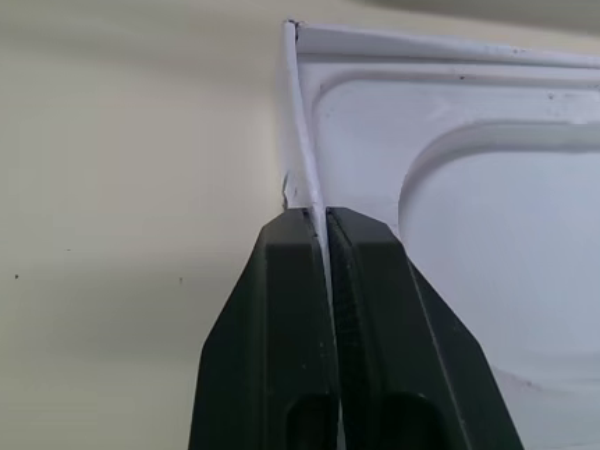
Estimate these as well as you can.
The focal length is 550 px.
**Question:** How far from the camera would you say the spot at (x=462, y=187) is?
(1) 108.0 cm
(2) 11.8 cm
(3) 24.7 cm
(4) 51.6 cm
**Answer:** 2

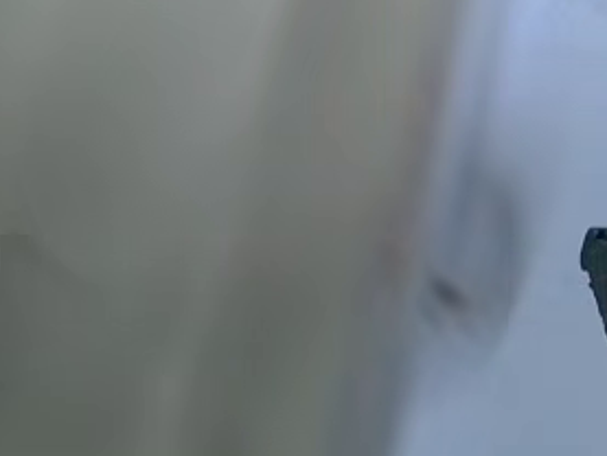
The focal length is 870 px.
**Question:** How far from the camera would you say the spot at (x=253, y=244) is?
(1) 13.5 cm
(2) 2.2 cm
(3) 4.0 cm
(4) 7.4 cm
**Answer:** 1

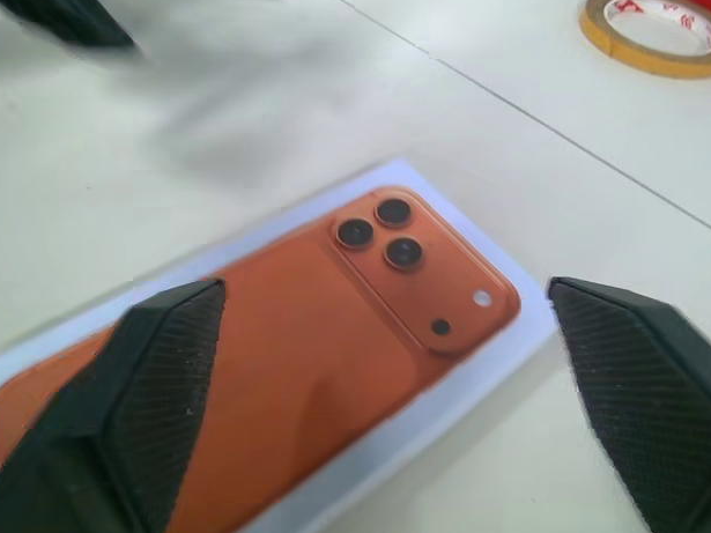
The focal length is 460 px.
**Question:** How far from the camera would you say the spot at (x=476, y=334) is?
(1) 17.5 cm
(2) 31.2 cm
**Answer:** 1

